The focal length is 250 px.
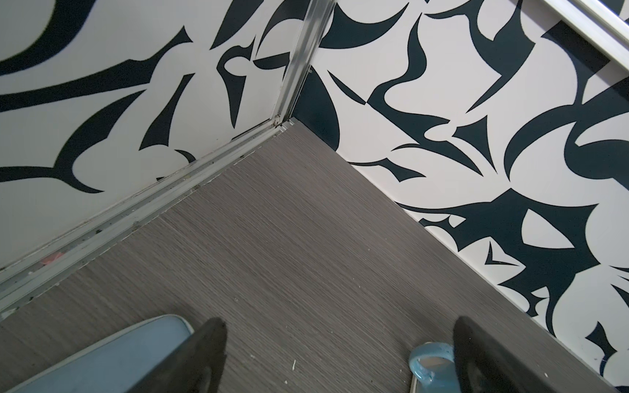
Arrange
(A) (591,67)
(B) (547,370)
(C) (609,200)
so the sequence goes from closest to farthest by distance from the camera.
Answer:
(A) (591,67) < (C) (609,200) < (B) (547,370)

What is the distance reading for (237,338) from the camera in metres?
0.30

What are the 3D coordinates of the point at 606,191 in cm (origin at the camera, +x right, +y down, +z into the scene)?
(51.4, -0.7, 38.3)

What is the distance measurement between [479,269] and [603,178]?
11.57 inches

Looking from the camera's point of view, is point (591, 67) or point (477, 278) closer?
point (591, 67)

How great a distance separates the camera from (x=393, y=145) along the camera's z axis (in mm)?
530

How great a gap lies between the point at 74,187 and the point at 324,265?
323 mm

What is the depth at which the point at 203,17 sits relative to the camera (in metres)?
0.29

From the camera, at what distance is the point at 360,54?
0.47 metres

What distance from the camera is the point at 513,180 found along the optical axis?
44.8 cm

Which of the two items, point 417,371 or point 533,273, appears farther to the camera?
point 533,273

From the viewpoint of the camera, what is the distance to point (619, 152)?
350mm

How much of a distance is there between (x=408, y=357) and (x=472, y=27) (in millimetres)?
495

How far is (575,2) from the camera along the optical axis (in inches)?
11.11

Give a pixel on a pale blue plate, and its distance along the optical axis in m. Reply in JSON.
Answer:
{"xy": [90, 374], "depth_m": 0.213}

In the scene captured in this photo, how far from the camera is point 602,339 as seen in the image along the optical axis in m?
0.51

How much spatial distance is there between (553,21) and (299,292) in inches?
20.32

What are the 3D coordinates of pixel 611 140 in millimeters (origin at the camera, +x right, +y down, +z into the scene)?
(478, -84, 348)
